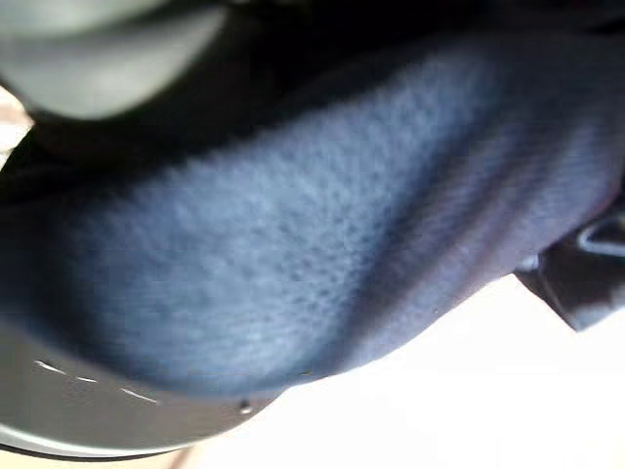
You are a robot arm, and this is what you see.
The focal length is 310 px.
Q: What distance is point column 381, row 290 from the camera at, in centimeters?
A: 7.6 cm
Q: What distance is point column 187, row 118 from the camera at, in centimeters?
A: 6.6 cm
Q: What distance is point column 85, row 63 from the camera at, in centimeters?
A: 7.7 cm
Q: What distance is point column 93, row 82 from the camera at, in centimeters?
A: 8.0 cm
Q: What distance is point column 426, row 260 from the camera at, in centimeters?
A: 7.6 cm
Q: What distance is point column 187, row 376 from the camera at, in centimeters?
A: 8.9 cm
